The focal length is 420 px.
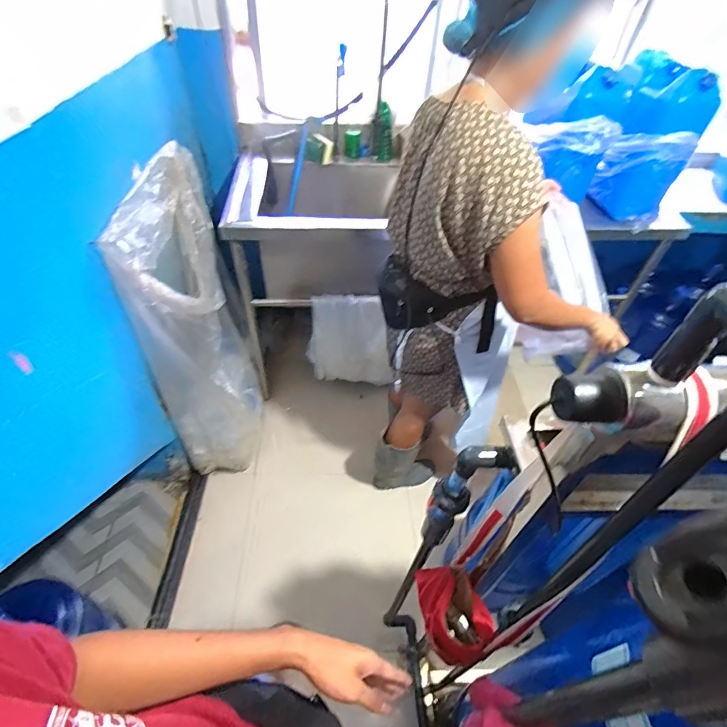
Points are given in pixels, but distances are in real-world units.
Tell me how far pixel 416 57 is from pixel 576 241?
0.954m

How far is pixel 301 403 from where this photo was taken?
1.804 meters

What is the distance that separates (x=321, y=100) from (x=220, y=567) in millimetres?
1706

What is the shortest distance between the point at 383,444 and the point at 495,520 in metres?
0.760

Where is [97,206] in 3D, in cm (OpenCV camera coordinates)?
(-58.0, -34.2, 91.5)

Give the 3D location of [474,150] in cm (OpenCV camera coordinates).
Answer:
(18.5, -35.4, 69.8)

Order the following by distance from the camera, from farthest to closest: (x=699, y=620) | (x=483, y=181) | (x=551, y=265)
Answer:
(x=551, y=265) > (x=483, y=181) > (x=699, y=620)

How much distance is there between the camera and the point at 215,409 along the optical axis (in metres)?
1.425

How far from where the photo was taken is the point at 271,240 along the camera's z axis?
1319 millimetres

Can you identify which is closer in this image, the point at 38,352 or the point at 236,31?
the point at 38,352

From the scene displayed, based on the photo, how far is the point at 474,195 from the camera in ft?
2.366

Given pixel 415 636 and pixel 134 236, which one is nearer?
pixel 134 236

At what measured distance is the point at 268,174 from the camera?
59.26 inches

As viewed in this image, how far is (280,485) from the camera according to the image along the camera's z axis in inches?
60.68

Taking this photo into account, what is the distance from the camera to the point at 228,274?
136.9 centimetres

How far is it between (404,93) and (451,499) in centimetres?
150.9

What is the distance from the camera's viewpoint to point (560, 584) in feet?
1.678

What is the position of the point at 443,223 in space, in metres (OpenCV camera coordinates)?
(0.149, -0.259, 0.777)

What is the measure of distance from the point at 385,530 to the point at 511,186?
1.143m

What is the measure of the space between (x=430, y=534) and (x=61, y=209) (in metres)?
0.924

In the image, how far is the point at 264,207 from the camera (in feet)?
5.130

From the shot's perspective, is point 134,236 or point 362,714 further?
point 362,714

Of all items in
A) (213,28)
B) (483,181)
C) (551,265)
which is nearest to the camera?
(483,181)
